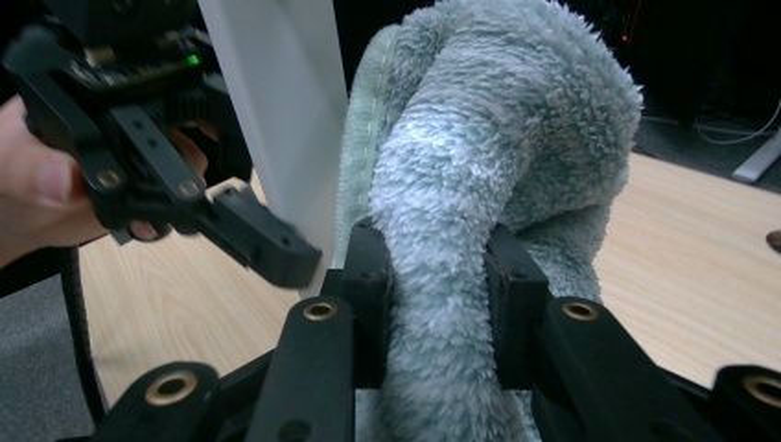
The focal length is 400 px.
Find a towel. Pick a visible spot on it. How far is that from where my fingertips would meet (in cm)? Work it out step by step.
Where the fingertips would meet: pixel (421, 244), depth ≈ 11.2 cm
Towel: pixel (498, 139), depth ≈ 9.0 cm
Forward = object depth - fingertip depth = 9.0 - 11.2 = -2.2 cm
Right of the fingertips ≈ 1.5 cm
Down from the fingertips ≈ -2.5 cm
Straight-line distance = √(forward² + right² + down²) = √((-2.2)² + 1.5² + (-2.5)²) = 3.7 cm
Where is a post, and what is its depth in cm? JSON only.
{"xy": [277, 111], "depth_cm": 13.8}
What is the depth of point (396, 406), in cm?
7.2
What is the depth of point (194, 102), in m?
0.172
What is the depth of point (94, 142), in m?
0.128
